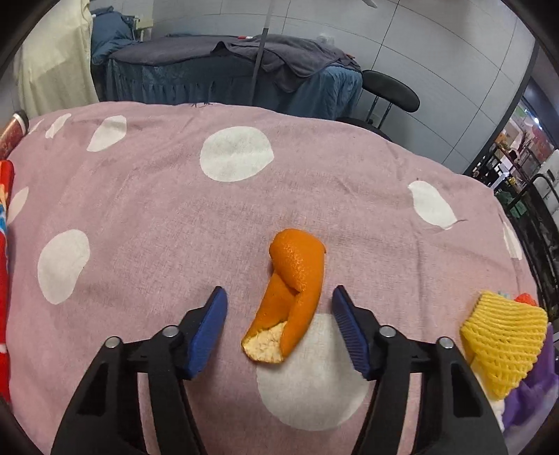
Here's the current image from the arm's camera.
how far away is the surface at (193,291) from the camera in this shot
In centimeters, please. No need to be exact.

The surface at (193,291) sits about 12 centimeters away.

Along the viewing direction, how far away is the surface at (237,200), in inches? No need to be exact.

Looks like 7 inches.

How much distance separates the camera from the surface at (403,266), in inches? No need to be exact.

Looks like 6 inches.

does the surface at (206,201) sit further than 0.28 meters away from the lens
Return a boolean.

false

